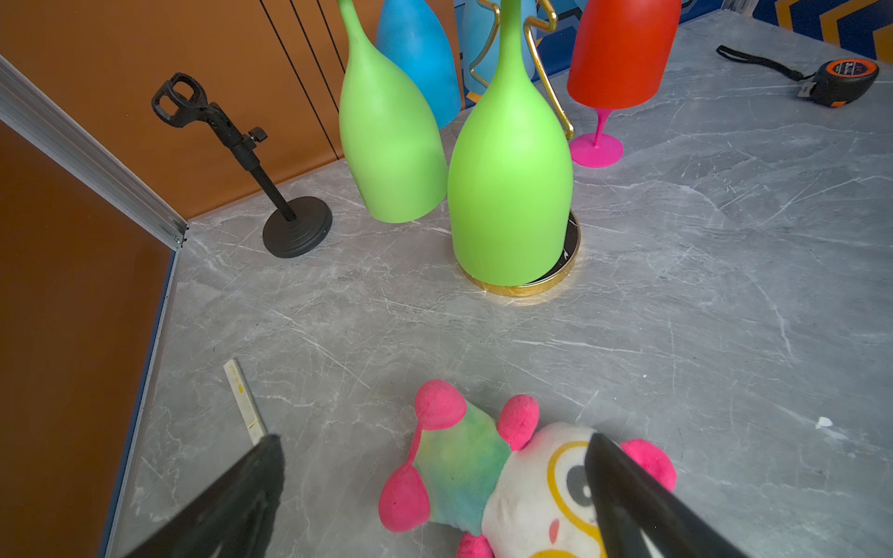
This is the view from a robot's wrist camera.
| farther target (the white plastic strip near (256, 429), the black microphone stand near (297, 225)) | the black microphone stand |
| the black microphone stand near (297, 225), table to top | 19.9 cm |
